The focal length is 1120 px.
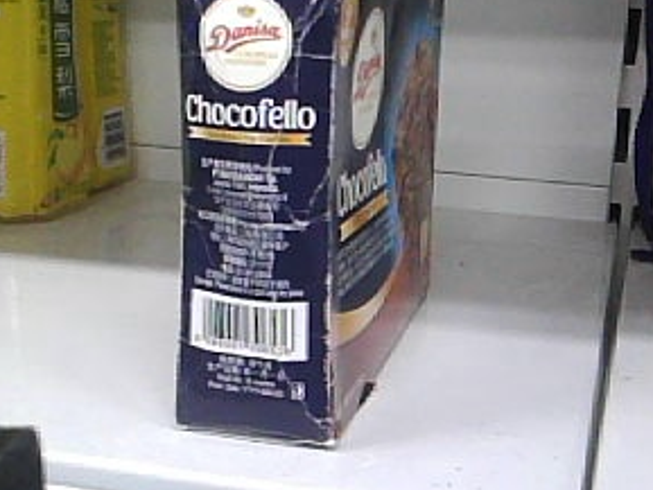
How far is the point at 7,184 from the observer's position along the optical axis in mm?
511

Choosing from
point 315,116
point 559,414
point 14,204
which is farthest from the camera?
point 14,204

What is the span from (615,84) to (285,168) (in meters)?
0.326

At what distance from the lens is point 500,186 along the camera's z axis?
0.576 m

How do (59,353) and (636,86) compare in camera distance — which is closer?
(59,353)

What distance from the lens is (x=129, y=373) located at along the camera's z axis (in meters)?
0.338

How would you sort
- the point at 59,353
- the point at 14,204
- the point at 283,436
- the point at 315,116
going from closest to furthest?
the point at 315,116 → the point at 283,436 → the point at 59,353 → the point at 14,204

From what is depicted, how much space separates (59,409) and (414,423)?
9.6 centimetres

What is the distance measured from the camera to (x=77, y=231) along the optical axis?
50.6 centimetres

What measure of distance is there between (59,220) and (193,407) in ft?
0.842

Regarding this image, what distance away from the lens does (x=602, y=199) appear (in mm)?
564

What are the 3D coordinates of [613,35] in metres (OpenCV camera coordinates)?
(0.142, -0.104, 0.545)

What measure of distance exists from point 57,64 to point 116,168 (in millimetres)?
90

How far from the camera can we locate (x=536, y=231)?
0.536 meters

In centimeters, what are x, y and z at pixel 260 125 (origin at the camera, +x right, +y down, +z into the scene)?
(-1.6, -2.8, 26.8)

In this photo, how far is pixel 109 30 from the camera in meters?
0.581

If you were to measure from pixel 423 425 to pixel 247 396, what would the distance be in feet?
0.163

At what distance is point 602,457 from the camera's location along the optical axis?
276mm

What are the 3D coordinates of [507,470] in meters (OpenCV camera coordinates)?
(0.045, 0.056, 0.277)

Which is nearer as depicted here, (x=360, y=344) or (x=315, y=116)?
(x=315, y=116)

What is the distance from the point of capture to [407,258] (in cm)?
37.5

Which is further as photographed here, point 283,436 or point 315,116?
point 283,436

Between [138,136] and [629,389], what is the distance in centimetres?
37.1
